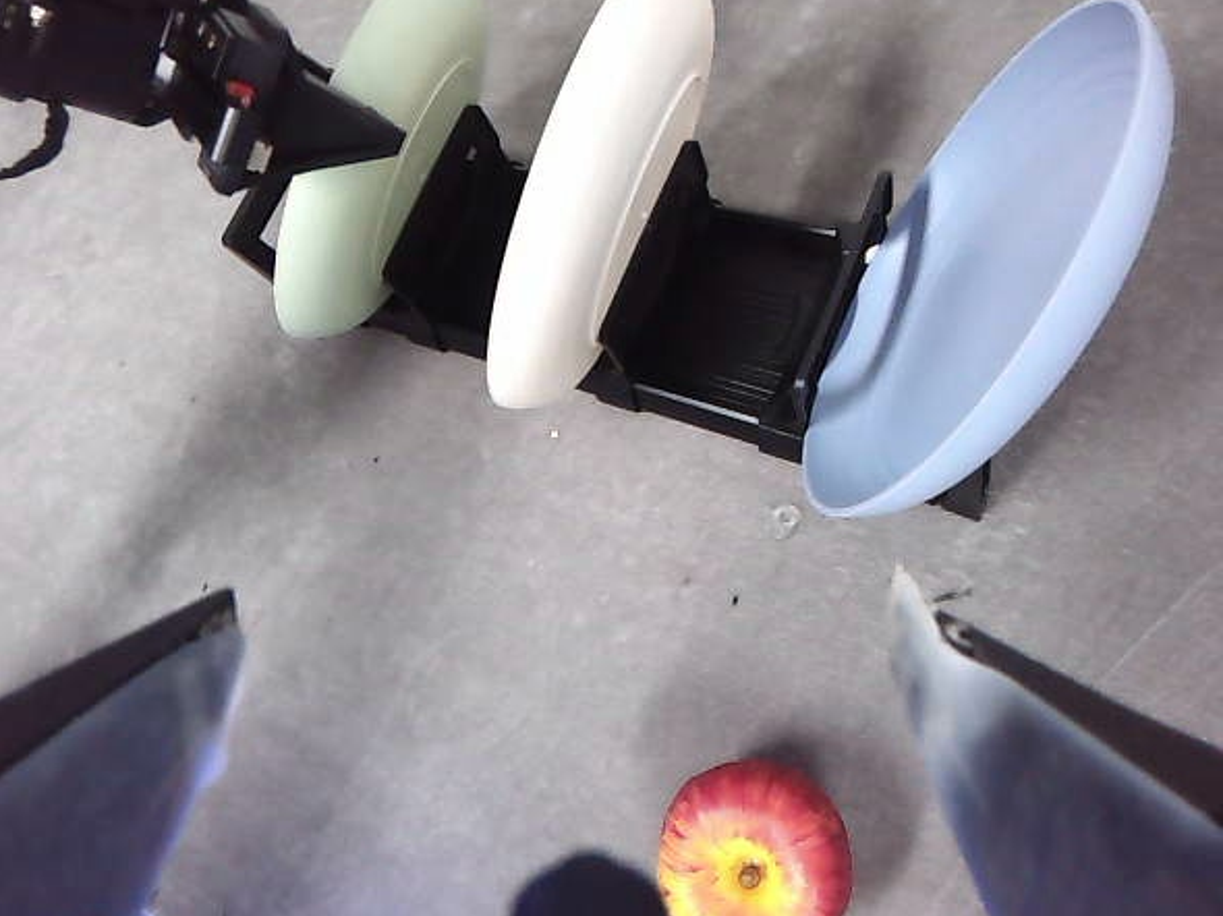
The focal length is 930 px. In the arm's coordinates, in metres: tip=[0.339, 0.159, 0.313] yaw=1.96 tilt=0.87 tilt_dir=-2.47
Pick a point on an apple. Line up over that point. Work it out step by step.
Apple: pixel (755, 842)
Where the gripper would land: (778, 782)
Gap right in the image ≈ -0.010 m
Gap up in the image ≈ -0.020 m
Image right, in the arm's axes = (cos(yaw), sin(yaw)) = (cos(1.96), sin(1.96)) = (-0.379, 0.925)
Image up, in the arm's axes = (-sin(yaw), cos(yaw)) = (-0.925, -0.379)
Move = gap right · image right + gap up · image up = -0.010 · (-0.379, 0.925) + (-0.020) · (-0.925, -0.379) = (0.022, -0.002) m
New position = tip + move = (0.339, 0.159) + (0.022, -0.002) = (0.361, 0.157) m
Length of the move = √(0.022² + (-0.002)²) = 0.022 m
Lined up already (within 0.02 m)? 0.022 ≥ 0.02, so no
